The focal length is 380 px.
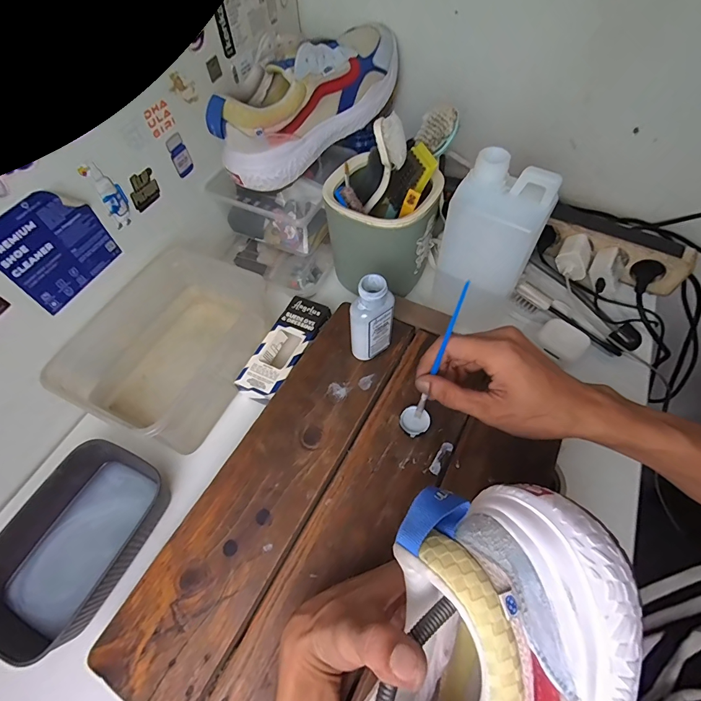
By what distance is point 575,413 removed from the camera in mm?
289

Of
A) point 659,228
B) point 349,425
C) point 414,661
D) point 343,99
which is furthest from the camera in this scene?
point 659,228

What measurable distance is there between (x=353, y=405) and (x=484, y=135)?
47.6cm

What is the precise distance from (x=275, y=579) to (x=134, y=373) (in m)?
0.29

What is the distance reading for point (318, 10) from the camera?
0.55m

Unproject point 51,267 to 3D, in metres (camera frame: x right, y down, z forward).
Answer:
(-0.291, -0.080, 0.374)

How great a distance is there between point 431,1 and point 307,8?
0.596 ft

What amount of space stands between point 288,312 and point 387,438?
0.677 feet

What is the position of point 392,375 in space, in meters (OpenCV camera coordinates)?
(0.047, 0.028, 0.428)

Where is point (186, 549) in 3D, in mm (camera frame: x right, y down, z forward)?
(-146, 177, 342)

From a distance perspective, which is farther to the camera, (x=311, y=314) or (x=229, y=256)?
(x=229, y=256)

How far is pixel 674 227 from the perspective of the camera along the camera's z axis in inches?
22.47

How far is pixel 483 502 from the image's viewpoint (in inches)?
8.95

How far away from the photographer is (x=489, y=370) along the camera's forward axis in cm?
29.5

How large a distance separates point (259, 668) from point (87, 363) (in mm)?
348

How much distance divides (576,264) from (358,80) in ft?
1.19

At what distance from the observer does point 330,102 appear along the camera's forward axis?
46.9 cm

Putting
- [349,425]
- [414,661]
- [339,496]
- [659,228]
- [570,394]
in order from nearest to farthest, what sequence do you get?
[414,661], [570,394], [339,496], [349,425], [659,228]

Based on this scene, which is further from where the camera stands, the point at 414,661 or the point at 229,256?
the point at 229,256

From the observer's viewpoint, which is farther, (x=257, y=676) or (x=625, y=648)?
(x=257, y=676)

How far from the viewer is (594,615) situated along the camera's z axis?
0.18 metres

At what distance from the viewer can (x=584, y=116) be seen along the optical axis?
0.52 meters

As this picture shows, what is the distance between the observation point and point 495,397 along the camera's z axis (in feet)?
0.99
